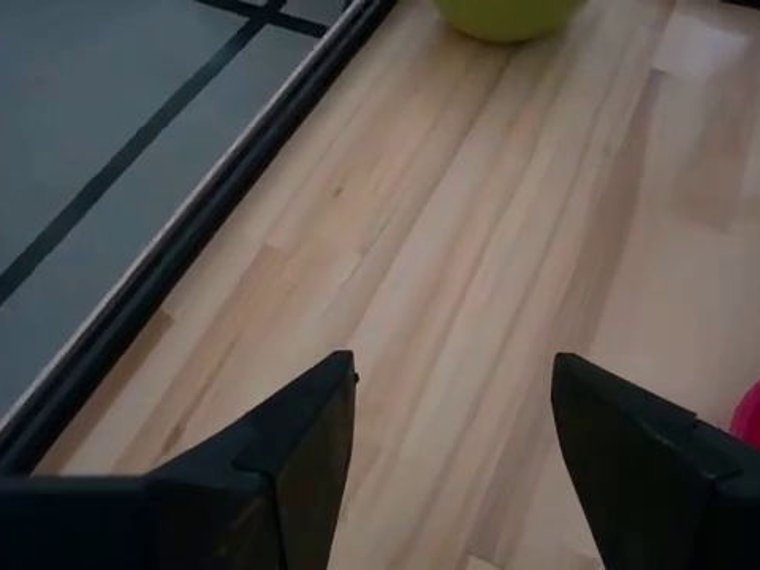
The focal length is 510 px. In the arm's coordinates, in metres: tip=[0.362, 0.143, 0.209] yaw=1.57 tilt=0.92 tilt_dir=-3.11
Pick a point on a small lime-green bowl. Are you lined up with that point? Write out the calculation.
Small lime-green bowl: pixel (526, 26)
Going straight down, the gripper lands at: (455, 528)
Gap right in the picture ≈ 0.077 m
Gap up in the picture ≈ 0.389 m
Picture right, in the arm's axes = (cos(yaw), sin(yaw)) = (cos(1.57), sin(1.57)) = (0.001, 1.000)
Picture up, in the arm's axes = (-sin(yaw), cos(yaw)) = (-1.000, 0.001)
Move = gap right × picture right + gap up × picture up = 0.077 × (0.001, 1.000) + 0.389 × (-1.000, 0.001) = (-0.389, 0.077) m
New position = tip + move = (0.362, 0.143) + (-0.389, 0.077) = (-0.027, 0.220) m
Length of the move = √((-0.389)² + 0.077²) = 0.397 m
Lined up (within 0.02 m)? 0.397 ≥ 0.02, so no
